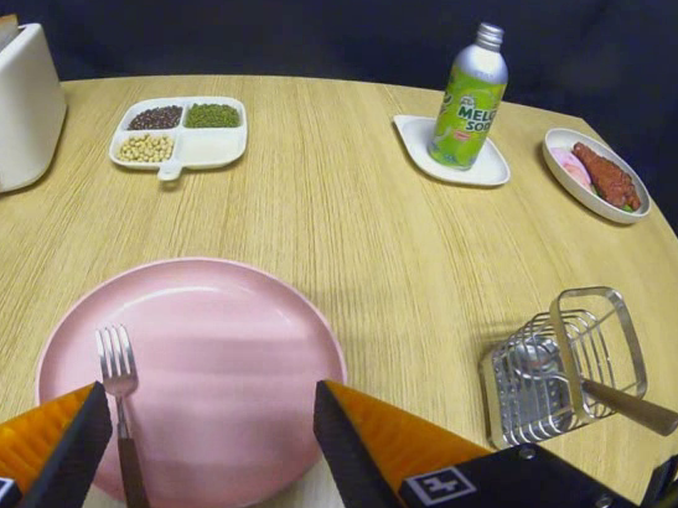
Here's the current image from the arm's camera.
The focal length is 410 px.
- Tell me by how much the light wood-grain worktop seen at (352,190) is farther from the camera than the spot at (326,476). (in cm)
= 19.7
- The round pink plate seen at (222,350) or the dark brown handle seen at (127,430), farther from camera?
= round pink plate
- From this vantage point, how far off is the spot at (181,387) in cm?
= 24.1
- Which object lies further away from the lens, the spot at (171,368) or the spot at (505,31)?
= spot at (505,31)
